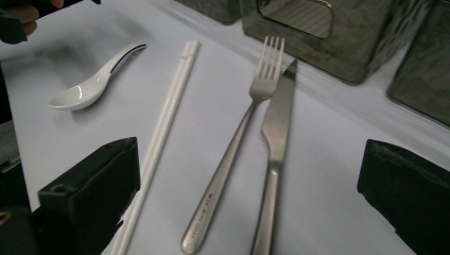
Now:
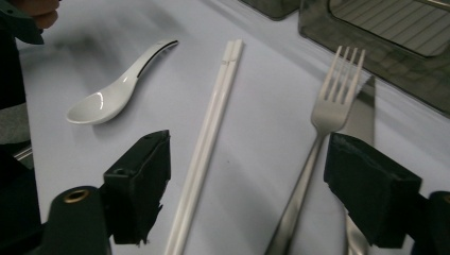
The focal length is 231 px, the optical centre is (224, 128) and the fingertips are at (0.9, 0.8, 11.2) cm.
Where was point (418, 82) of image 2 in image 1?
[326, 60]
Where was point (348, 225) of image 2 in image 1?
[271, 155]
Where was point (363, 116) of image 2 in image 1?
[287, 87]
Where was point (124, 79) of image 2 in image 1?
[99, 76]
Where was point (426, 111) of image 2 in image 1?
[332, 80]
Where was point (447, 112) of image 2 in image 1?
[344, 79]
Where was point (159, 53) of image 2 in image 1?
[129, 54]
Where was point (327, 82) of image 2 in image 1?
[260, 65]
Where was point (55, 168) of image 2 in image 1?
[38, 149]
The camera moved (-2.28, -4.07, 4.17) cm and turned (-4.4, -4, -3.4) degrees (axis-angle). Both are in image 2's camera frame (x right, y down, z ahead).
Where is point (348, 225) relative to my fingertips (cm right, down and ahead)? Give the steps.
Match in image 1: (271, 155)
Lens distortion: small
Without the rotation = (271, 155) rotated by (4.4, 4, 3.4) degrees = (287, 141)
Parallax in y = 141 - 225 = -84 px
Pixels from centre = 141 - 128 = 13 px
Depth = (focal length · move down - pixels from centre · move ahead) / parallax = (231 · (-4.07) - 13 · 4.17) / (-84) = (-940.17 - 54.21) / (-84) = -994.38 / (-84) = 11.8 cm
Right of the camera = (x - centre x) · depth / focal length = (348 - 224) · 11.8 / 231 = 6.3 cm
Down from the camera = (y - centre y) · depth / focal length = (225 - 128) · 11.8 / 231 = 5.0 cm
Offset = (right, down, depth) - fingertips = (6.3, 5.0, 11.8) - (0.9, 0.8, 11.2) = (5.4, 4.2, 0.6) cm
Between the fingers? no
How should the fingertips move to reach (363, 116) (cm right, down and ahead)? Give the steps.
Match in image 1: (287, 87)
Lens distortion: small
Without the rotation = (287, 87) rotated by (4.4, 4, 3.4) degrees = (309, 72)
Parallax in x = 309 - 363 = -54 px
Pixels from centre = 309 - 224 = 85 px
Depth = (focal length · move right - pixels from centre · move ahead) / parallax = (231 · (-2.28) - 85 · 4.17) / (-54) = (-526.68 - 354.45) / (-54) = -881.13 / (-54) = 16.3 cm
Right of the camera = (x - centre x) · depth / focal length = (363 - 224) · 16.3 / 231 = 9.8 cm
Down from the camera = (y - centre y) · depth / focal length = (116 - 128) · 16.3 / 231 = -0.8 cm
Offset = (right, down, depth) - fingertips = (9.8, -0.8, 16.3) - (0.9, 0.8, 11.2) = (8.9, -1.6, 5.1) cm
Between the fingers? no
